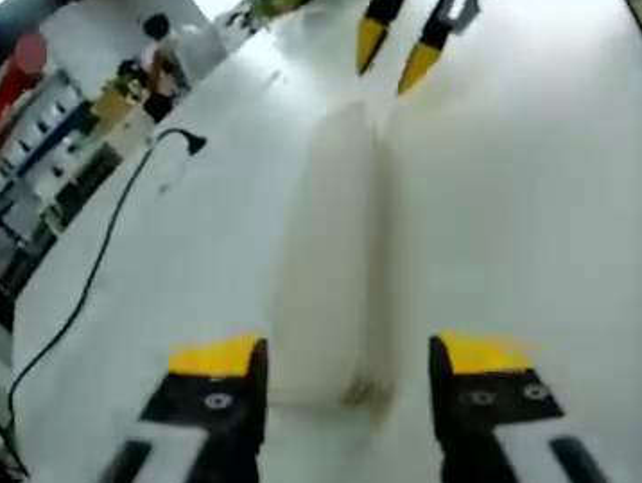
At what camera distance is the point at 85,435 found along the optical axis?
0.26 m

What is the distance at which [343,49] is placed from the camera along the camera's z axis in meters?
0.53

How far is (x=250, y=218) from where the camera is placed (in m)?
0.34

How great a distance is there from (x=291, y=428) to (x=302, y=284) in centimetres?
7.7

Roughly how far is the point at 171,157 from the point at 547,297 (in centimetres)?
66.8

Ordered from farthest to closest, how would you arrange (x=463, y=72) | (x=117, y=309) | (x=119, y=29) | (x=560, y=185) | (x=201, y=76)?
(x=119, y=29), (x=201, y=76), (x=117, y=309), (x=463, y=72), (x=560, y=185)

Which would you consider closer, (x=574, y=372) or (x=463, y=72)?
(x=574, y=372)

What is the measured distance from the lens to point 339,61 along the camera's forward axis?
19.44 inches

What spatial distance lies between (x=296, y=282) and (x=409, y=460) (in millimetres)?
103

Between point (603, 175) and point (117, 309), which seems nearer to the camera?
point (603, 175)

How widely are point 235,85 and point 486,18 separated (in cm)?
59.0

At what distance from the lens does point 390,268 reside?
211 millimetres

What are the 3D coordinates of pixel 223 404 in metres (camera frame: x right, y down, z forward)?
(-0.023, 0.039, 0.081)

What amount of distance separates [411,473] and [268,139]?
39.2cm

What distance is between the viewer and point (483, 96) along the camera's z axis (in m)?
0.26

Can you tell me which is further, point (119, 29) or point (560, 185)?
point (119, 29)

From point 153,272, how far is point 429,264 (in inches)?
11.90

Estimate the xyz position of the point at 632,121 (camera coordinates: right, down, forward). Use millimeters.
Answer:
(186, -63, 158)

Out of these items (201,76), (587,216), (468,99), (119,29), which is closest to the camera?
(587,216)

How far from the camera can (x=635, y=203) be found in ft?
0.45

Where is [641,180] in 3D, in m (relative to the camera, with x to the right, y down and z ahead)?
(0.163, -0.023, 0.139)

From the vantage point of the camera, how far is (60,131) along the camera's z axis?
3.85 meters

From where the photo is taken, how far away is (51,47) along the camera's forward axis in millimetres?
3533
